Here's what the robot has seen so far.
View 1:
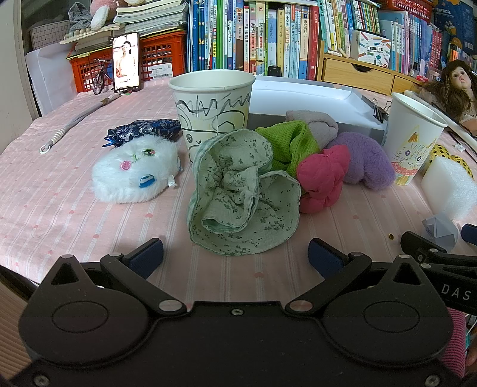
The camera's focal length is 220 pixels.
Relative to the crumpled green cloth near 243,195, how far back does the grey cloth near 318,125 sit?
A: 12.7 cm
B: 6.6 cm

B

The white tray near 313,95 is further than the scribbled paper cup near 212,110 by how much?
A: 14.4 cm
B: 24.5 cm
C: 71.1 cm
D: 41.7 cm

B

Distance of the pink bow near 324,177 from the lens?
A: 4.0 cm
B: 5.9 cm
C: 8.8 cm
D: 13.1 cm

D

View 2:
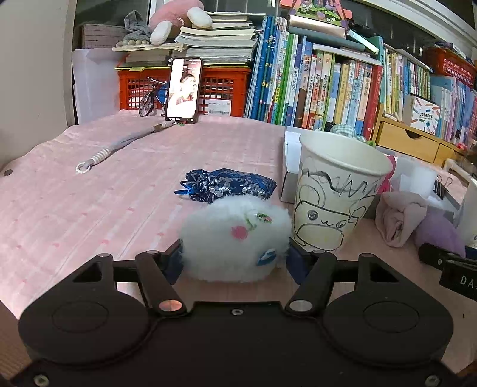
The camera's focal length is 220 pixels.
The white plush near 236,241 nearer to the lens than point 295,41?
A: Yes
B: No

A

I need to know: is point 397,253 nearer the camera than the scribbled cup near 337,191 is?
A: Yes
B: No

B

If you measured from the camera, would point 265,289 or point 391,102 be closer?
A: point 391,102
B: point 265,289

B

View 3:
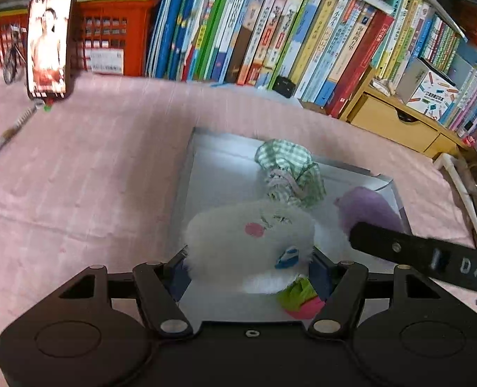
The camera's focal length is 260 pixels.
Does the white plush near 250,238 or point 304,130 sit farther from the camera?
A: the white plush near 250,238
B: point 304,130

B

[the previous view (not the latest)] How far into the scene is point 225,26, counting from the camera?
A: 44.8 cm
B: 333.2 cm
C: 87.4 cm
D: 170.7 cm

A

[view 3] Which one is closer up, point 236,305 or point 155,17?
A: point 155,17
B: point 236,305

B

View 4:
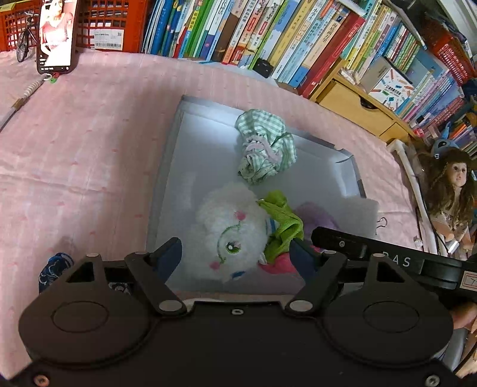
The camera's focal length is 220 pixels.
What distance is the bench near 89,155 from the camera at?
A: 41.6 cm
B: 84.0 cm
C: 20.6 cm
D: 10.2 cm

C

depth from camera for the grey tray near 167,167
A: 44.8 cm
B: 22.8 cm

B

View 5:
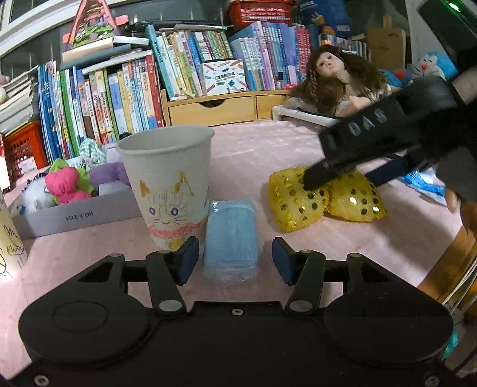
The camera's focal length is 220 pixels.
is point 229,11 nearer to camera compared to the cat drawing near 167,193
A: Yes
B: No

B

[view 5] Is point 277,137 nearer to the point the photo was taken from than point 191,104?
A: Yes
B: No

A

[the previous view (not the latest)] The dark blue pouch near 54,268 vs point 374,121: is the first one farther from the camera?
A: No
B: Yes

A

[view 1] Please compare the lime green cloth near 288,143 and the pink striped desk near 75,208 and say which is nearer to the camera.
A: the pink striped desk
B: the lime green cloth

B

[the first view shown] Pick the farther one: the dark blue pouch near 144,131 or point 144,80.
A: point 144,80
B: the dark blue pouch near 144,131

A

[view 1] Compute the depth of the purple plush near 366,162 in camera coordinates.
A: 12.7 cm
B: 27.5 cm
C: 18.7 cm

C

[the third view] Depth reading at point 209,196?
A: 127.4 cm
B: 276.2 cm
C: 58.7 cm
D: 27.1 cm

D

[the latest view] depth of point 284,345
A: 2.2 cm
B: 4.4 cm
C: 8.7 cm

B

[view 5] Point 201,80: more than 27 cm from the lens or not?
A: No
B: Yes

B

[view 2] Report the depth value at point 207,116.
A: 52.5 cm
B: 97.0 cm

A

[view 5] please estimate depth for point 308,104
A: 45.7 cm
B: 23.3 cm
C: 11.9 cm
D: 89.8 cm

A

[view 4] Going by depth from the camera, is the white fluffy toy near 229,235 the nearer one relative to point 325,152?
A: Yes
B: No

A

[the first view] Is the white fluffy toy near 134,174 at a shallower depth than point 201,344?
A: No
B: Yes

A

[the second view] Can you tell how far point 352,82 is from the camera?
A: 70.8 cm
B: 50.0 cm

B

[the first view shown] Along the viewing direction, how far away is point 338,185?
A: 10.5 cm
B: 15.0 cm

B

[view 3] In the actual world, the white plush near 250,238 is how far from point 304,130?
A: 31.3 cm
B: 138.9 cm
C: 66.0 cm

A

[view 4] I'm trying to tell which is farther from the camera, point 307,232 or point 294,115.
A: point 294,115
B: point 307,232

A

